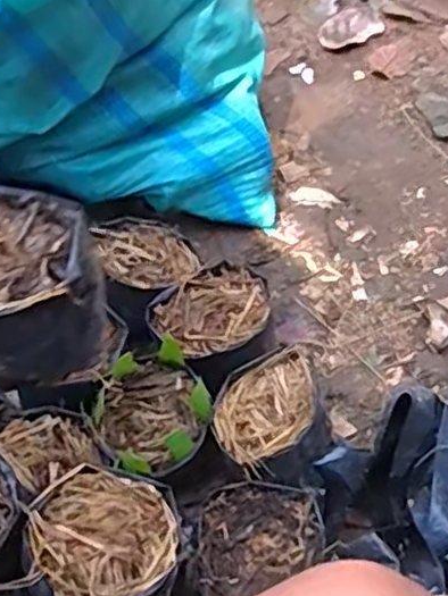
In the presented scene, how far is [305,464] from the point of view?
2.210 ft

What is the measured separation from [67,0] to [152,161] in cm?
25.6

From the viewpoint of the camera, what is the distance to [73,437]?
683 millimetres

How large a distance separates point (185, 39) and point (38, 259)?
42.4 cm

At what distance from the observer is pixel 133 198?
928 mm

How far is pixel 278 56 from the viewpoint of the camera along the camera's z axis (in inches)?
46.99

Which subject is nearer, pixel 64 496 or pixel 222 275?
pixel 64 496

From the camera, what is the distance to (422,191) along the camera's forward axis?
3.349ft

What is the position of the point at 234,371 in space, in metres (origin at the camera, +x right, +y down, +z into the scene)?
(0.012, 0.073, 0.708)

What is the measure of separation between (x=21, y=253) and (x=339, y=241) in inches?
21.24

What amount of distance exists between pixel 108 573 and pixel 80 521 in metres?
0.045

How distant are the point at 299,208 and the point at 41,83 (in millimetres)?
400

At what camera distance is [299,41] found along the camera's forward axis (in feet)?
3.995

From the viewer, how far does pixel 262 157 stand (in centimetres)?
90.8

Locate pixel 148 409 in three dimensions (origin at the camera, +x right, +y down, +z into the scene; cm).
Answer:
(-7.1, 10.7, 69.9)

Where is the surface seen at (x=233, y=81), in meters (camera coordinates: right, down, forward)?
(0.014, -0.258, 0.891)

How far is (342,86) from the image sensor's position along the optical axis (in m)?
1.158

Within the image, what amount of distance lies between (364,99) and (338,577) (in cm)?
94.0

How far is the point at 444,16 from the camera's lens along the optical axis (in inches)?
48.75
